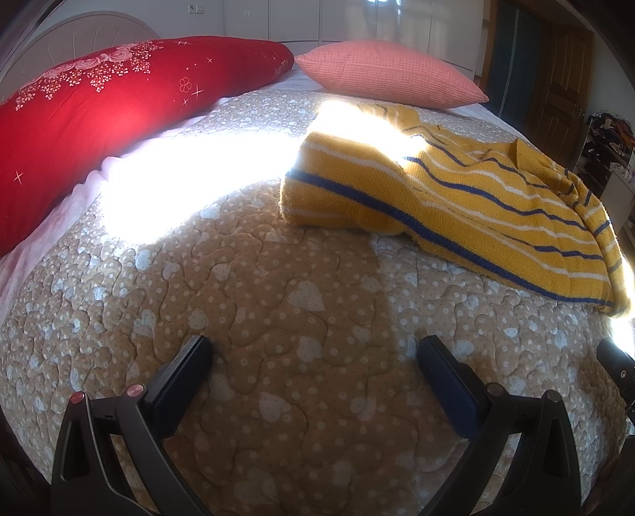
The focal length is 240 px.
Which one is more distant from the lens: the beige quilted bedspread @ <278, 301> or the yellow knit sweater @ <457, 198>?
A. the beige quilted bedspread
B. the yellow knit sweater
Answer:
B.
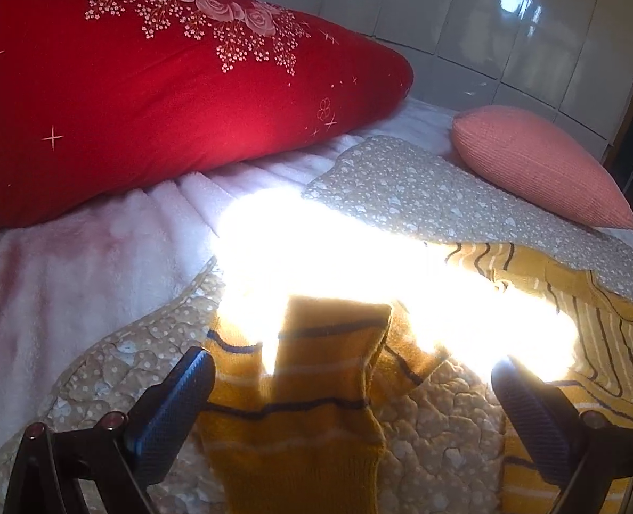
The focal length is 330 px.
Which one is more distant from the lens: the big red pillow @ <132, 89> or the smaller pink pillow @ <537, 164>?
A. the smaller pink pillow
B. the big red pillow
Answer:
A.
